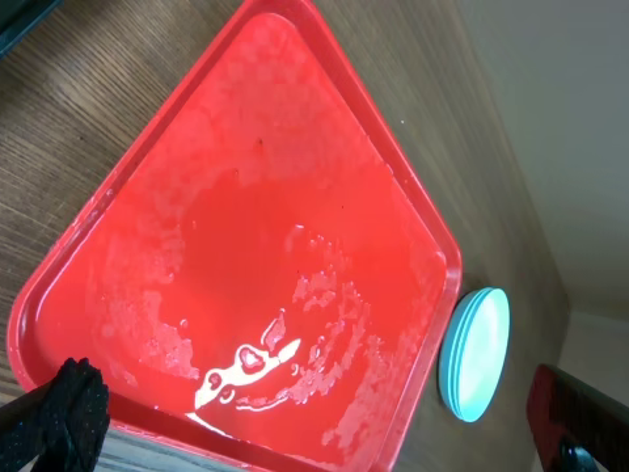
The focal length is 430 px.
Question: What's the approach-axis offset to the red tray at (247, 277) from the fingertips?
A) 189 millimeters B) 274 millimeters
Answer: A

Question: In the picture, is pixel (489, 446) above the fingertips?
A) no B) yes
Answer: A

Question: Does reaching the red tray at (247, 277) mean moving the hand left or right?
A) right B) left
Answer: B

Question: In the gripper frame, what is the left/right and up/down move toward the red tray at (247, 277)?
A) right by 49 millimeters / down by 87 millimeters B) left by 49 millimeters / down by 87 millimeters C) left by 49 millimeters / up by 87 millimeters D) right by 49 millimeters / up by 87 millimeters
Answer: B

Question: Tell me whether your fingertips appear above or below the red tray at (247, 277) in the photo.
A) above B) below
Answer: B

